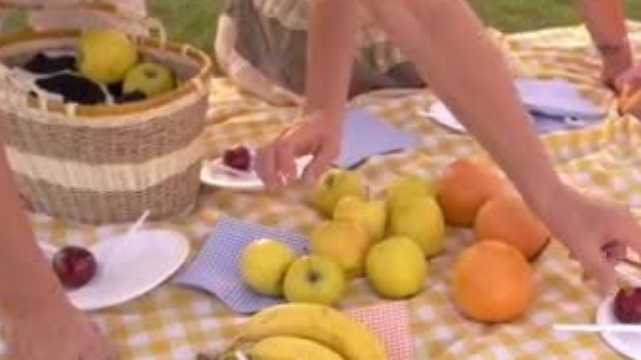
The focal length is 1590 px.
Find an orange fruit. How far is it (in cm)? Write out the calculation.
Pixel: (490, 282)
Edge pixels: (452, 272), (534, 293)
Size in the image = sqrt((534 - 452)**2 + (293 - 272)**2) = 85 px
Actual size ~ 9.6 cm
Depth = focal length * actual size / size in the image = 1590 * 9.6 / 85 = 179.6 cm
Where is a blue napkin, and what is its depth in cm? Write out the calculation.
Pixel: (226, 265)
Edge pixels: (184, 286), (291, 232)
Size in the image = sqrt((291 - 184)**2 + (286 - 232)**2) = 120 px
Actual size ~ 14.1 cm
Depth = focal length * actual size / size in the image = 1590 * 14.1 / 120 = 186.8 cm
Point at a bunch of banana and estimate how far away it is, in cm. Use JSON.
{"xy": [316, 359], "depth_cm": 160.7}
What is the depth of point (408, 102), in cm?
233.4
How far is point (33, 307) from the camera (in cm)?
164.6
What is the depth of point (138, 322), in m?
1.775
